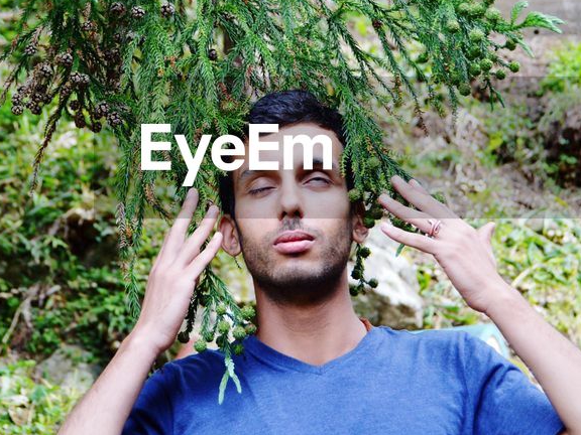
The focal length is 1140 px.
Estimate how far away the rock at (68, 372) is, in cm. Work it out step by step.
Opposite edges: (42, 360), (93, 382)
True size ≈ 29.7 cm
Apparent size = √((93 − 42)² + (382 − 360)²) = 56 px
Depth = focal length × true size / apparent size = 1140 × 29.7 / 56 = 604.6 cm
